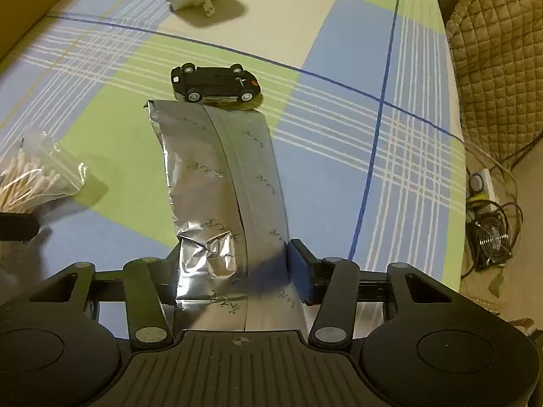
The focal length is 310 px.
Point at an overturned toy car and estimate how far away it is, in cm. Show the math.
Position in the image: (215, 83)
Endpoints: (171, 82), (258, 82)
Size in pixels = 258 - 171 = 87 px
True size ≈ 6.4 cm
Depth = focal length * true size / size in pixels = 310 * 6.4 / 87 = 22.8 cm
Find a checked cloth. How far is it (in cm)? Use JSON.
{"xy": [344, 26], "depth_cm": 28.6}
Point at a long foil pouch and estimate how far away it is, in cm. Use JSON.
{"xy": [224, 185], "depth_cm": 12.4}
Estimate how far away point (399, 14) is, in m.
0.311
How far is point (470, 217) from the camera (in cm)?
52.4
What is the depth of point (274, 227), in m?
0.129
